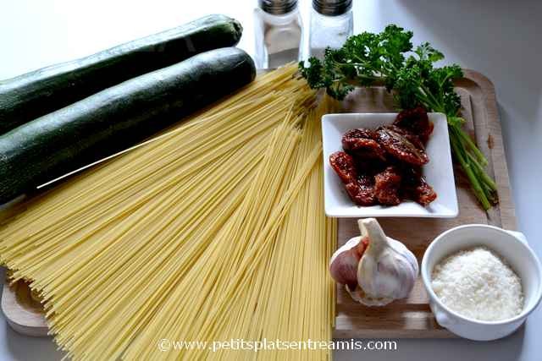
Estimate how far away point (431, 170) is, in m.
0.511
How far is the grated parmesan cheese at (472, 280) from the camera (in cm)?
44.3
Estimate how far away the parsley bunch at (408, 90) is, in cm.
54.4
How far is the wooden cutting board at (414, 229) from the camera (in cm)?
50.9
